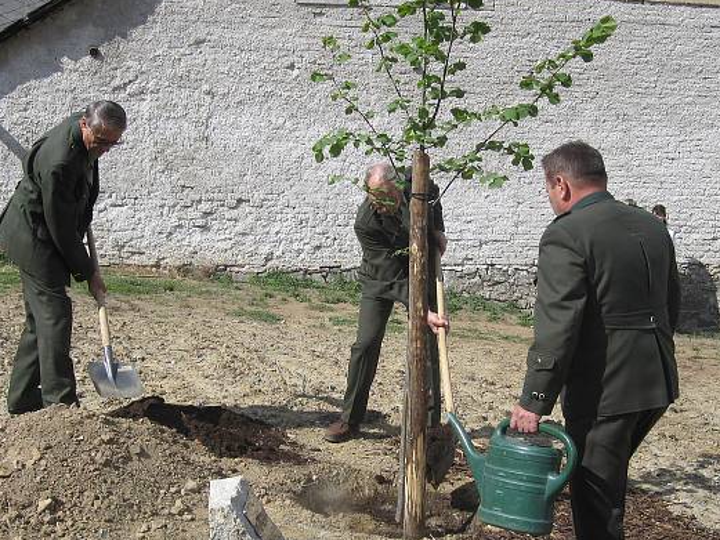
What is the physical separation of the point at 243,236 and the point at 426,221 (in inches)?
379

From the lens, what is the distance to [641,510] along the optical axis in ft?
18.4

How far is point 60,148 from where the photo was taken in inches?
216

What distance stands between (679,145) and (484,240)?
3.24 metres

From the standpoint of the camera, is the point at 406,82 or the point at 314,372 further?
the point at 406,82

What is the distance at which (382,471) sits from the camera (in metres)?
5.99

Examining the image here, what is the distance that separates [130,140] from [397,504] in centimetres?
981

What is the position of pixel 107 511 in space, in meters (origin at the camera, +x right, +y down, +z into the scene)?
(-1.18, 1.13, 4.70)

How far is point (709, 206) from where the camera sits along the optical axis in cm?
1505

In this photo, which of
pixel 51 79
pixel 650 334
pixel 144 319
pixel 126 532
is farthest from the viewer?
pixel 51 79

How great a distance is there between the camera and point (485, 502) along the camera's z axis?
406cm

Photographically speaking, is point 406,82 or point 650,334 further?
point 406,82

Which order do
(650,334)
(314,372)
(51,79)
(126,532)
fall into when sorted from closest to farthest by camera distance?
(650,334)
(126,532)
(314,372)
(51,79)

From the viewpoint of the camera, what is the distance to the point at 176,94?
46.1 ft

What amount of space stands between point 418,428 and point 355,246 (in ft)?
31.8

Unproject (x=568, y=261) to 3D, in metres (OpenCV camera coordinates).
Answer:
(0.79, -0.03, 3.81)

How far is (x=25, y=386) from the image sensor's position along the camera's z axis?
5.81 m

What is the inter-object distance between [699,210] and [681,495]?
32.0 feet

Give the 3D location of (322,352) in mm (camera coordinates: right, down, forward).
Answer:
(-349, 779, 9468)

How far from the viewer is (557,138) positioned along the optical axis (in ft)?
48.5

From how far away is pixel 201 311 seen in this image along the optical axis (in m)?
11.3

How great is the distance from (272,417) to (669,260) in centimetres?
368

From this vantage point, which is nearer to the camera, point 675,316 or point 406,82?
point 675,316
